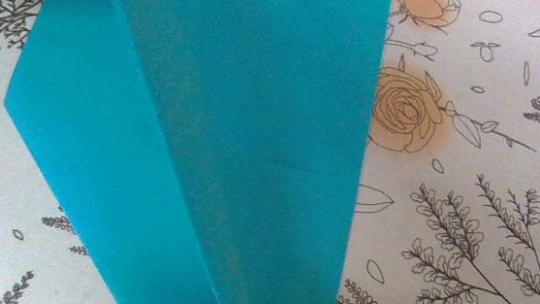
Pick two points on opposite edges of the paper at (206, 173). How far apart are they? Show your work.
Real size ≈ 8.9 cm
Edge pixels: (24, 141), (354, 199)
Apparent size = sqrt((354 - 24)^2 + (199 - 141)^2) = 335 px
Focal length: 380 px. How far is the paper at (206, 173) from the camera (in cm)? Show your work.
Depth = focal length * real size / apparent size = 380 * 8.9 / 335 = 10.1 cm
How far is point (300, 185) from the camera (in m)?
0.100
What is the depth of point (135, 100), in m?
0.100
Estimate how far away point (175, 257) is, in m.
0.094
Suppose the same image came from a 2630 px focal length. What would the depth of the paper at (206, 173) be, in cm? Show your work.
Depth = focal length * real size / apparent size = 2630 * 8.9 / 335 = 69.9 cm
